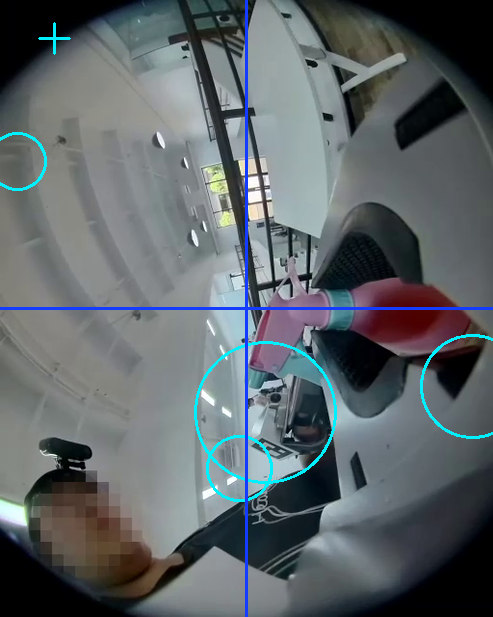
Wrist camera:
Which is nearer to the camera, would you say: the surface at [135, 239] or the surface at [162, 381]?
the surface at [162, 381]
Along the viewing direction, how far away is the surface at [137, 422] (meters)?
roughly 1.85 meters
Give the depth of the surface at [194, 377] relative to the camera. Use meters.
roughly 2.73 meters
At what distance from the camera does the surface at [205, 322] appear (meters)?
roughly 4.07 meters
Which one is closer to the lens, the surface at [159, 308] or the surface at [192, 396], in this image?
the surface at [192, 396]
